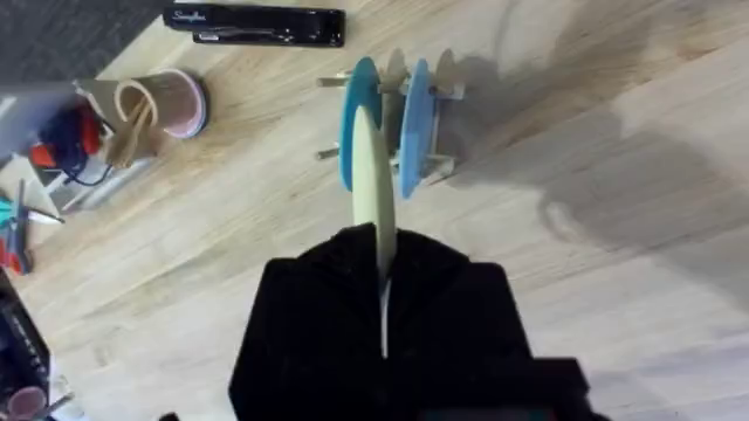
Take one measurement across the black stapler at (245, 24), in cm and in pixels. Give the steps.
Actual size: about 18.1 cm
Opposite edges: (163, 22), (345, 28)
Size in the image = sqrt((345 - 163)^2 + (28 - 22)^2) = 182 px
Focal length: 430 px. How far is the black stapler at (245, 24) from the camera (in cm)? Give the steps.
Distance from the camera = focal length * actual size / size in the image = 430 * 18.1 / 182 = 42.8 cm
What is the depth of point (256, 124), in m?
0.487
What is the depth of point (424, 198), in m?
0.434
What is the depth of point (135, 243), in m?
0.616
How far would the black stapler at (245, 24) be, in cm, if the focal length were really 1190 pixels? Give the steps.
Distance from the camera = focal length * actual size / size in the image = 1190 * 18.1 / 182 = 118.3 cm
